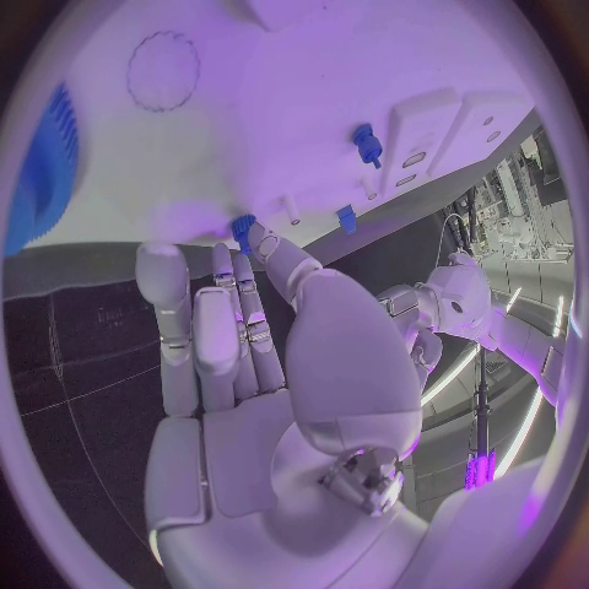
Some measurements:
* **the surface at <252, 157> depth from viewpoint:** 0.075 m
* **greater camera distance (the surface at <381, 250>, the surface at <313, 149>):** the surface at <381, 250>
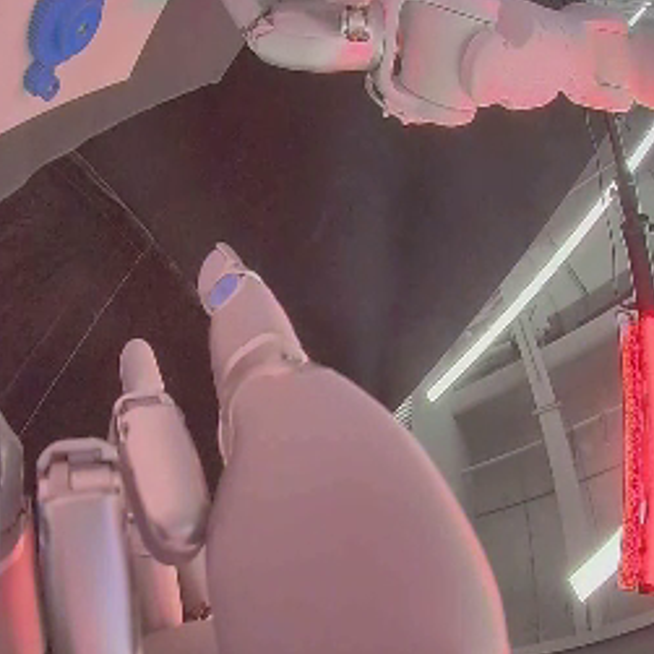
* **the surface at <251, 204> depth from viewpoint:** 0.939 m
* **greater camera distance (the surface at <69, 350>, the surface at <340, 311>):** the surface at <340, 311>
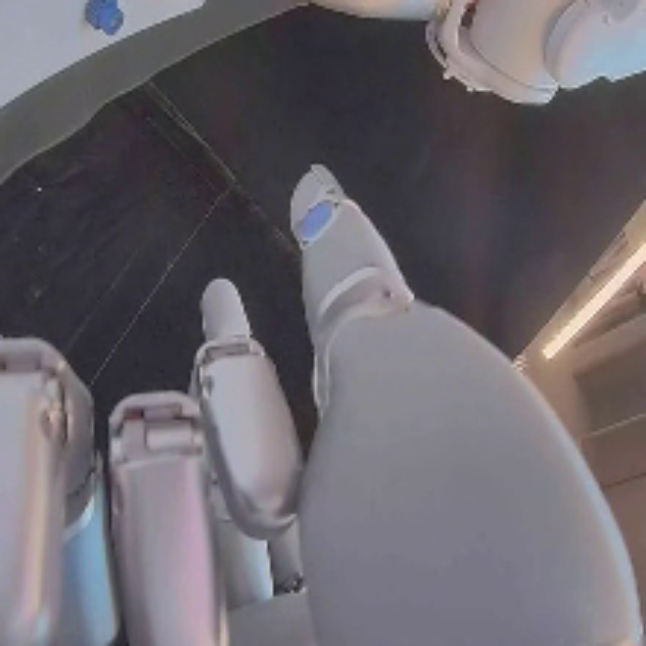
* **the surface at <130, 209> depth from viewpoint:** 0.741 m
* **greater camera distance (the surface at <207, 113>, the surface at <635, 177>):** the surface at <635, 177>
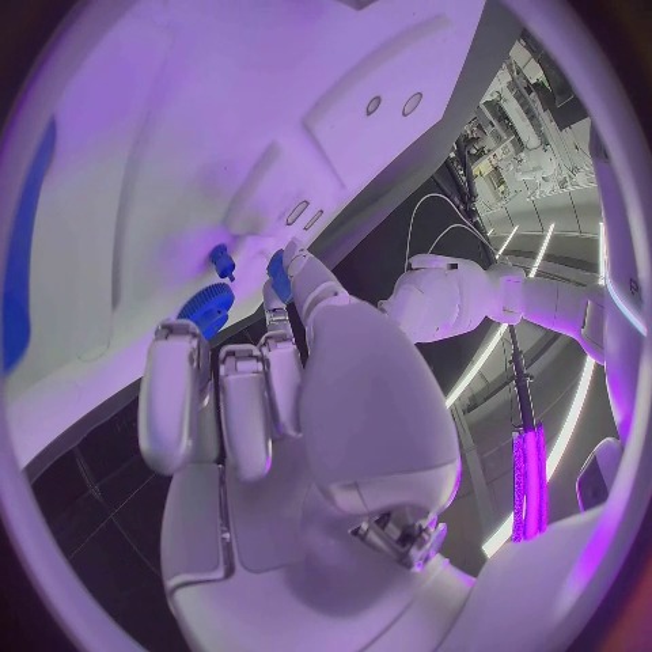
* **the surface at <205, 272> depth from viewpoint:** 0.122 m
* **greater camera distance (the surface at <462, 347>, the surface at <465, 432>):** the surface at <465, 432>
